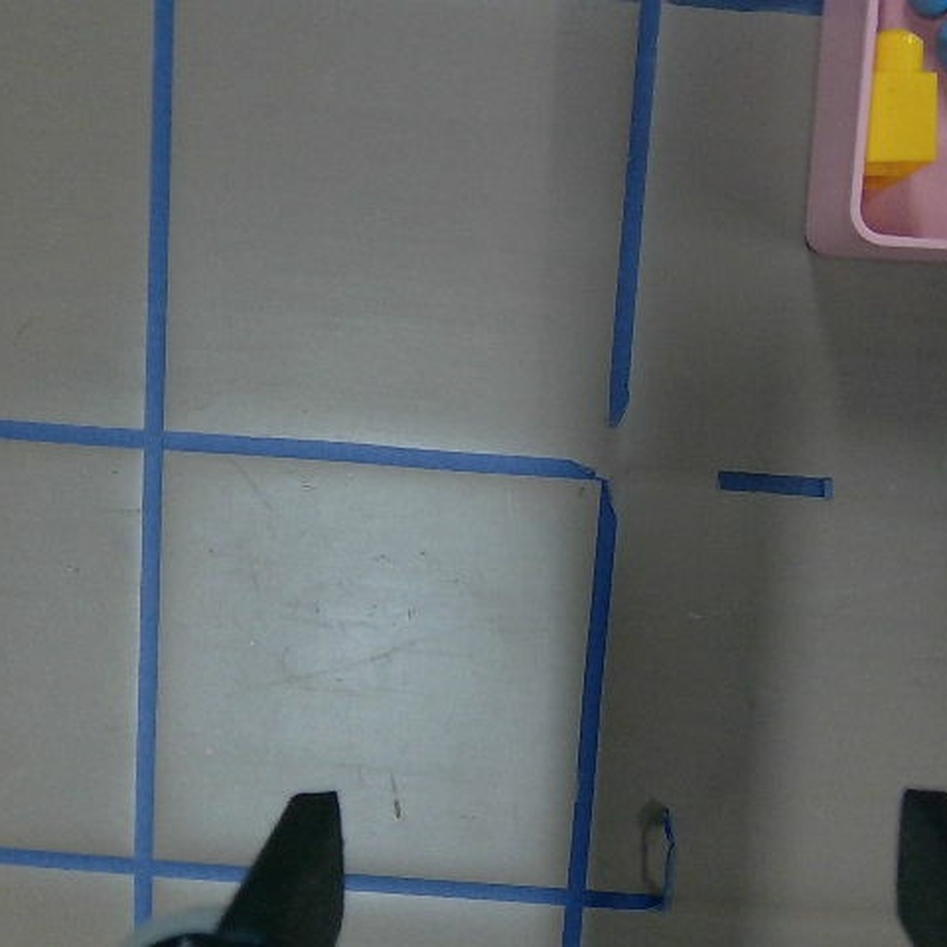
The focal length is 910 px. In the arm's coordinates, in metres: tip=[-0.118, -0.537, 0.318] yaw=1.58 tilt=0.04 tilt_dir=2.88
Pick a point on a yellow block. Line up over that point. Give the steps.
Yellow block: at (900, 123)
Where the gripper would land: (578, 539)
Offset right in the image ≈ 0.141 m
Offset up in the image ≈ 0.190 m
Image right, in the arm's axes = (cos(yaw), sin(yaw)) = (cos(1.58), sin(1.58)) = (-0.009, 1.000)
Image up, in the arm's axes = (-sin(yaw), cos(yaw)) = (-1.000, -0.009)
Move = offset right × image right + offset up × image up = 0.141 × (-0.009, 1.000) + 0.190 × (-1.000, -0.009) = (-0.191, 0.139) m
Target = tip + move = (-0.118, -0.537) + (-0.191, 0.139) = (-0.309, -0.398) m
Length of the move = √((-0.191)² + 0.139²) = 0.236 m
Lined up before the move (within 0.02 m)? 0.236 ≥ 0.02, so no
